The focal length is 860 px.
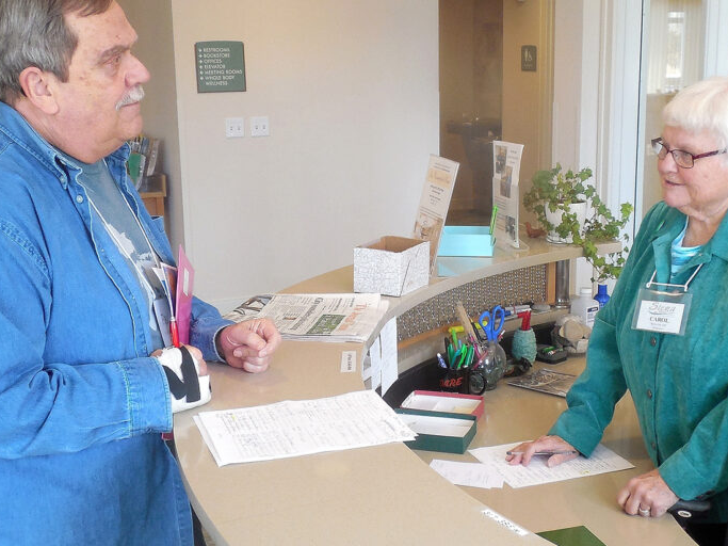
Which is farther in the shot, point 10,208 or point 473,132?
point 473,132

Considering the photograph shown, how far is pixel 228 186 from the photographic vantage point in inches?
216

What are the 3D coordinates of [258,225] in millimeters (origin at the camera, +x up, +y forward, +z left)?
(311, 5627, 692)

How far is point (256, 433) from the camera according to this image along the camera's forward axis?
1.36 meters

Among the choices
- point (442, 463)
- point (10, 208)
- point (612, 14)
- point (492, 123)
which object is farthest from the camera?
point (492, 123)

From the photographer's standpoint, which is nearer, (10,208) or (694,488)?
(10,208)

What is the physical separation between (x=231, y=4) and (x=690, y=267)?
418 centimetres

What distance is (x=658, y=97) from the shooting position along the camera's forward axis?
4.85m

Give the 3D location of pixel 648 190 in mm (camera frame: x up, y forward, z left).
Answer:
(483, 4998, -1665)

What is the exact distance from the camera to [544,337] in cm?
279

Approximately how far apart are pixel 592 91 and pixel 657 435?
3443 millimetres

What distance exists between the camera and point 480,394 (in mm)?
2419

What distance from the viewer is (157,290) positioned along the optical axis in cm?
156

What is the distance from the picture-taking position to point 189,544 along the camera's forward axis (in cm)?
163

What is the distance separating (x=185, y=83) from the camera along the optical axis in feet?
17.2

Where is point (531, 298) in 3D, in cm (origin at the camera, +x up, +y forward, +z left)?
(-8, 287, -56)

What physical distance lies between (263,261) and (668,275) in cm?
417

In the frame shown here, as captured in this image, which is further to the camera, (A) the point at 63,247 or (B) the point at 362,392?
(B) the point at 362,392

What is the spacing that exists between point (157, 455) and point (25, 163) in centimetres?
54

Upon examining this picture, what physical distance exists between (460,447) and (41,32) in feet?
4.13

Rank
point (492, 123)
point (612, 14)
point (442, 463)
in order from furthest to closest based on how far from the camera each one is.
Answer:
point (492, 123), point (612, 14), point (442, 463)

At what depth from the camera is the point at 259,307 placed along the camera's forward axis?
2.16 metres

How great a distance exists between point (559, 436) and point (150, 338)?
37.7 inches
